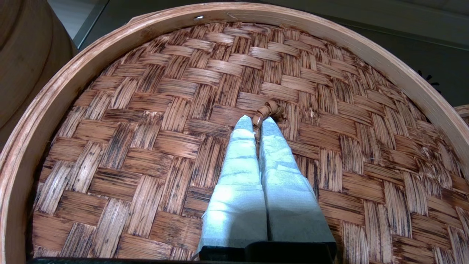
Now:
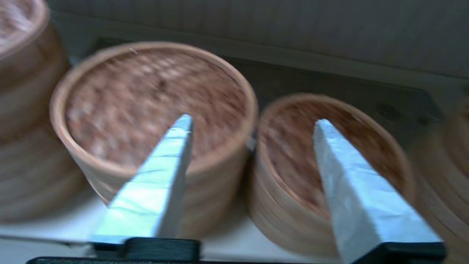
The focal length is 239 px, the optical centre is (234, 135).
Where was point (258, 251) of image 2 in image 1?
out of view
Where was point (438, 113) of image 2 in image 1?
out of view
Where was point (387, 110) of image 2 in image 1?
out of view
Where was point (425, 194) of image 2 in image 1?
out of view
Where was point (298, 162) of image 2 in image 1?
out of view
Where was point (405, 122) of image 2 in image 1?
out of view
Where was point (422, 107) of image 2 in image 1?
out of view
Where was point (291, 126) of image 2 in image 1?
out of view
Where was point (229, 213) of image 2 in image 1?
out of view
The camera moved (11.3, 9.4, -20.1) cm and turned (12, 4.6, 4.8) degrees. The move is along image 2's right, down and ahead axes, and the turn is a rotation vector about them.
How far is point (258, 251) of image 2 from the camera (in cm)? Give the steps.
In image 1: out of view, so can't triangulate
Estimated depth ≈ 44.0 cm
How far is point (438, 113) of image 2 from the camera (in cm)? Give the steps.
In image 1: out of view, so can't triangulate
Estimated depth ≈ 73.5 cm
